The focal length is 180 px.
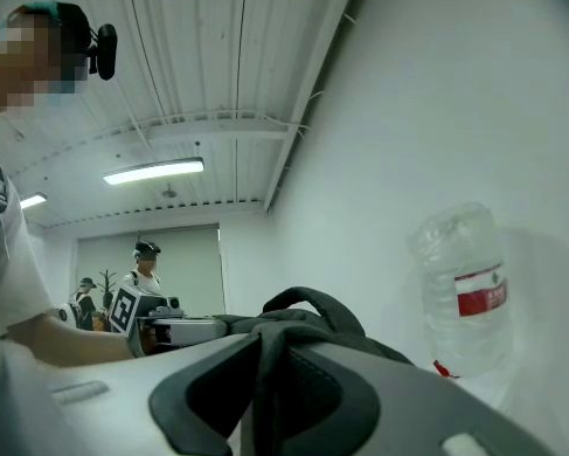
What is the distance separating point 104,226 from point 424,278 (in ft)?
15.427

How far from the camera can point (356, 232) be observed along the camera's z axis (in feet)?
3.788

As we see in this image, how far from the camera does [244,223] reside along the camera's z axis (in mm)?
3482

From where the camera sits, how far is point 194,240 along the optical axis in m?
3.229

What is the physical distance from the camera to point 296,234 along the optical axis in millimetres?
2281

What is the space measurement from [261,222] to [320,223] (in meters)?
2.059

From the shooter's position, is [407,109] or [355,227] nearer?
[407,109]

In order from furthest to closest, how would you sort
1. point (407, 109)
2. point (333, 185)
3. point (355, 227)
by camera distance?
point (333, 185) → point (355, 227) → point (407, 109)

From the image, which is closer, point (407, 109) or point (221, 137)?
point (407, 109)

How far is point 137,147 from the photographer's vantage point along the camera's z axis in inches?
64.37

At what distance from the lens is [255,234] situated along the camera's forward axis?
11.252ft

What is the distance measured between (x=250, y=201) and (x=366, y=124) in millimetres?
2917

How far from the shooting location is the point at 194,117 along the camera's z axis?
5.207 feet

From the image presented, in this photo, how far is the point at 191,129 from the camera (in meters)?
1.600

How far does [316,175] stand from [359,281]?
1056mm

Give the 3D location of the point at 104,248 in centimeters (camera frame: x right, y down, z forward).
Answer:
(-376.6, 33.3, 264.7)

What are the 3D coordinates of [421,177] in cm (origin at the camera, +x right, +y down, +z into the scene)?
(60.3, -23.4, 68.5)

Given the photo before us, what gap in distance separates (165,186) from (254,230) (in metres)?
1.798

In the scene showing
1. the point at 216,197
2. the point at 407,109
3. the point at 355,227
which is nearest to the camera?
the point at 407,109

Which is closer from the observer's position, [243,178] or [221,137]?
[221,137]

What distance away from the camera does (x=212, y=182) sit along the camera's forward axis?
2773 millimetres

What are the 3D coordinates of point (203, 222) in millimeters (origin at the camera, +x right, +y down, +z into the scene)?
(-1607, -127, 3335)

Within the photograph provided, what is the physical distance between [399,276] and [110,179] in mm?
2660
